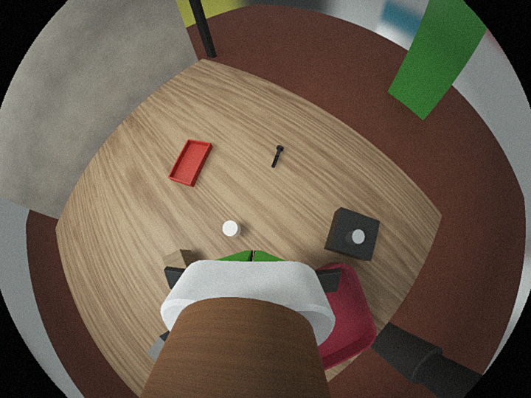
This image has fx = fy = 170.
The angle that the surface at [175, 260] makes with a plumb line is 90°.
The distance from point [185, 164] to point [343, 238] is 11 inches.
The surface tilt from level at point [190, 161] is 0°.
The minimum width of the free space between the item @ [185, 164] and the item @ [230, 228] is 3 inches.
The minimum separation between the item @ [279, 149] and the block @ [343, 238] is 4 inches.
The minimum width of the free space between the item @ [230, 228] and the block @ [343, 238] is 5 inches.
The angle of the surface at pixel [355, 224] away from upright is 90°.
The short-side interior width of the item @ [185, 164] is 2 inches.
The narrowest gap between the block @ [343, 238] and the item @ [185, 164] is 8 inches.
